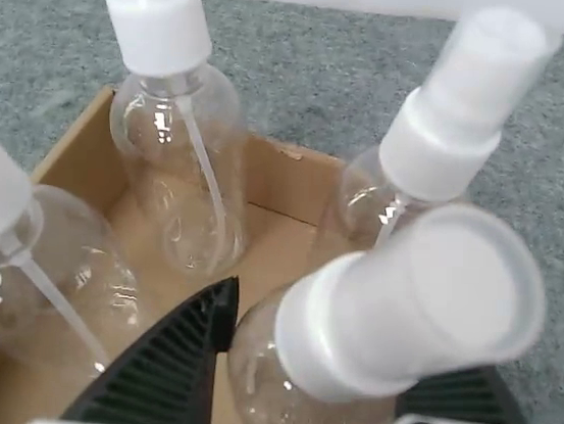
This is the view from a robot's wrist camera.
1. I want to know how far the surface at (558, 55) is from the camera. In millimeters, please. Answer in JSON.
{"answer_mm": 314}
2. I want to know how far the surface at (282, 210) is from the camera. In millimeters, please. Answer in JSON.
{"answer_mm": 227}
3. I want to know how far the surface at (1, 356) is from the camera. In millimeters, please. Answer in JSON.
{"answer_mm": 184}
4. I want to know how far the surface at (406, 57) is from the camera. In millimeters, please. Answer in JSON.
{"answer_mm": 304}
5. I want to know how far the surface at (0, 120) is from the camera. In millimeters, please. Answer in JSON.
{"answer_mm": 255}
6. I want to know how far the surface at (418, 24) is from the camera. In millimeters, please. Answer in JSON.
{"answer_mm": 323}
